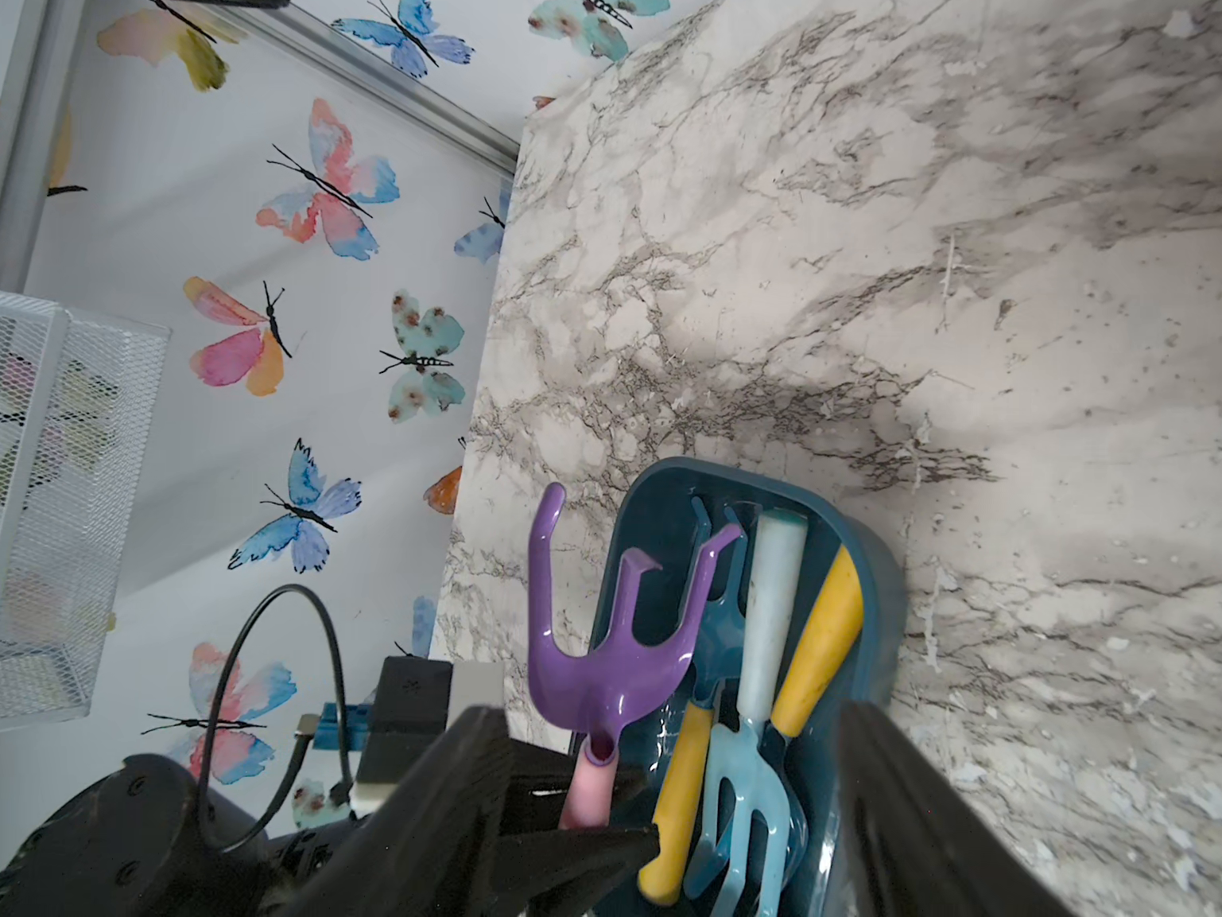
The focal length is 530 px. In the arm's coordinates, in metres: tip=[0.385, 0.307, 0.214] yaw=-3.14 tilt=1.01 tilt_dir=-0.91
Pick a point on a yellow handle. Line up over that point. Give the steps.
Yellow handle: pixel (833, 627)
Spot straight below the gripper: (992, 660)
Error right in the picture ≈ -0.051 m
Error up in the picture ≈ 0.012 m
Picture right, in the arm's axes = (cos(yaw), sin(yaw)) = (cos(-3.14), sin(-3.14)) = (-1.000, -0.002)
Picture up, in the arm's axes = (-sin(yaw), cos(yaw)) = (0.002, -1.000)
Move = error right × picture right + error up × picture up = -0.051 × (-1.000, -0.002) + 0.012 × (0.002, -1.000) = (0.051, -0.012) m
Target = tip + move = (0.385, 0.307) + (0.051, -0.012) = (0.436, 0.295) m
Distance to move = √(0.051² + (-0.012)²) = 0.052 m
Lined up to begin with (within 0.02 m)? 0.052 ≥ 0.02, so no
